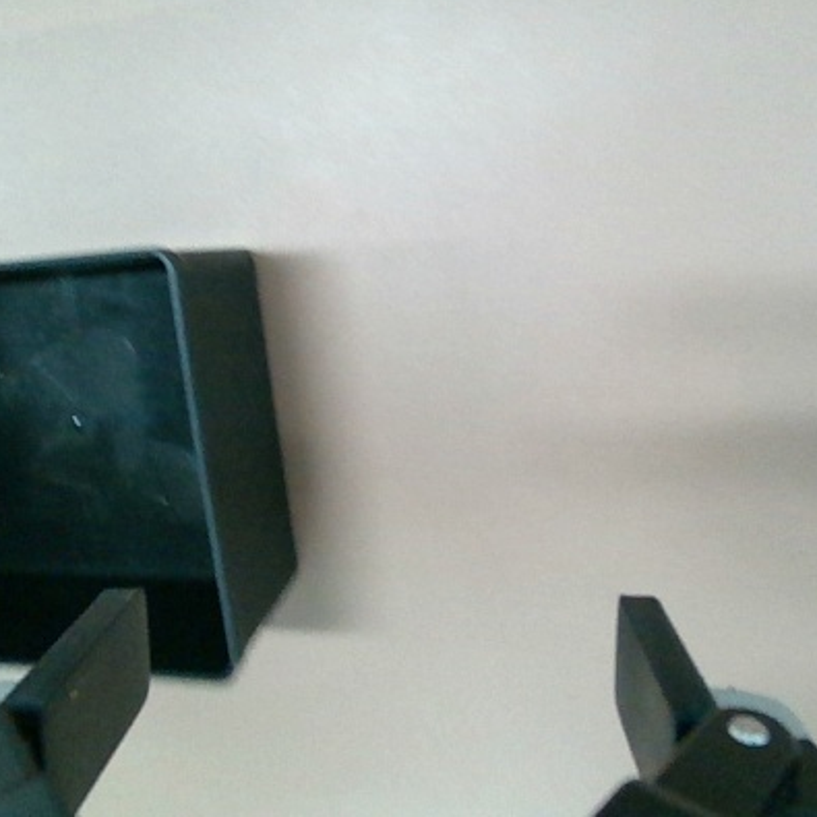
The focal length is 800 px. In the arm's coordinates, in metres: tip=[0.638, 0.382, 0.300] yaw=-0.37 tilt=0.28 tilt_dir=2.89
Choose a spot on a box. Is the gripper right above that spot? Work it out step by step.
Box: at (222, 447)
Where the gripper would land: (570, 350)
Offset right in the image ≈ -0.172 m
Offset up in the image ≈ -0.044 m
Image right, in the arm's axes = (cos(yaw), sin(yaw)) = (cos(-0.37), sin(-0.37)) = (0.932, -0.362)
Image up, in the arm's axes = (-sin(yaw), cos(yaw)) = (0.362, 0.932)
Move = offset right × image right + offset up × image up = -0.172 × (0.932, -0.362) + (-0.044) × (0.362, 0.932) = (-0.176, 0.021) m
Goal = tip + move = (0.638, 0.382) + (-0.176, 0.021) = (0.462, 0.403) m
Length of the move = √((-0.176)² + 0.021²) = 0.177 m
Lined up (within 0.02 m)? 0.177 ≥ 0.02, so no
